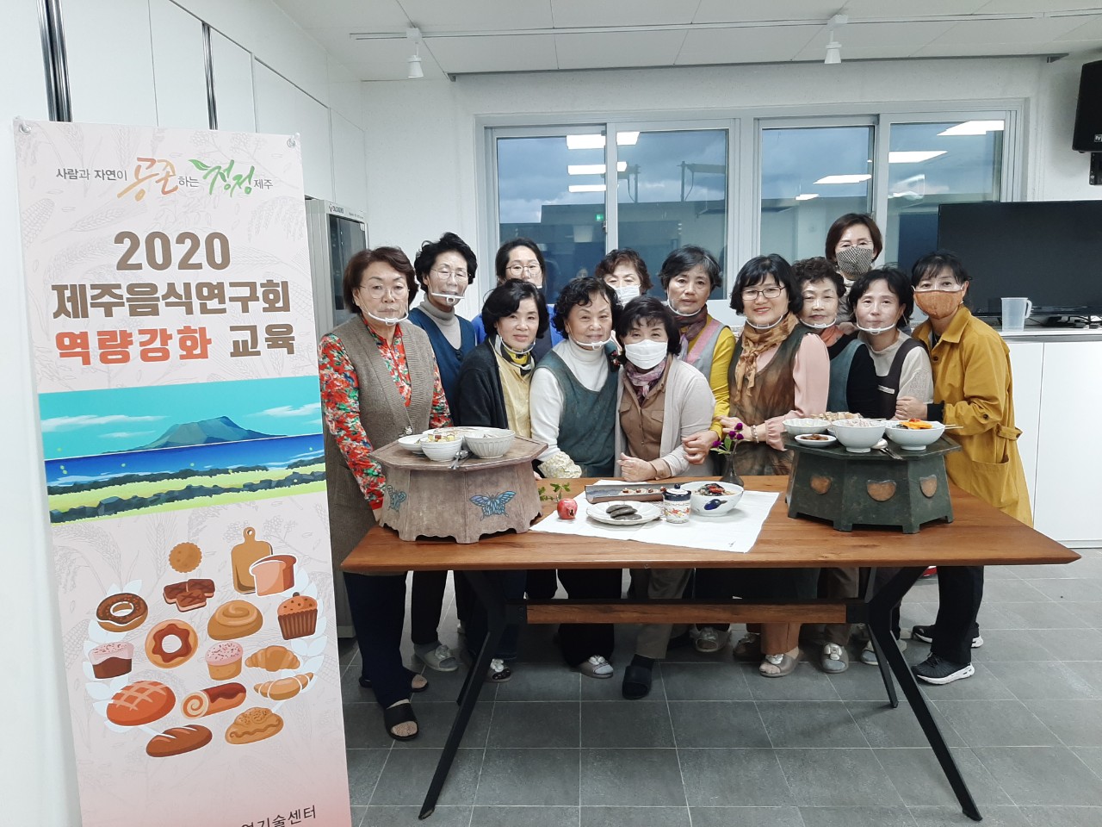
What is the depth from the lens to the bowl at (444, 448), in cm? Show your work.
Edge pixels: (420, 443), (462, 444)
True span across the view: about 11.5 cm
Span in pixels = sqrt((462 - 420)^2 + (444 - 443)^2) = 42 px
Focal length: about 830 px
Depth = focal length * true span / span in pixels = 830 * 11.5 / 42 = 227.3 cm
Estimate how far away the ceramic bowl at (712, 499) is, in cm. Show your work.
Edge pixels: (682, 489), (743, 489)
True span across the view: about 17.9 cm
Span in pixels = 743 - 682 = 61 px
Depth = focal length * true span / span in pixels = 830 * 17.9 / 61 = 243.6 cm
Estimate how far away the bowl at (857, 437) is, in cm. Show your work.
Edge pixels: (828, 430), (883, 435)
True span across the view: about 14.9 cm
Span in pixels = sqrt((883 - 828)^2 + (435 - 430)^2) = 55 px
Depth = focal length * true span / span in pixels = 830 * 14.9 / 55 = 224.9 cm
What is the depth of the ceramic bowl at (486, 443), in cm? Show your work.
Edge pixels: (463, 435), (516, 437)
True span across the view: about 14.5 cm
Span in pixels = sqrt((516 - 463)^2 + (437 - 435)^2) = 53 px
Depth = focal length * true span / span in pixels = 830 * 14.5 / 53 = 227.1 cm
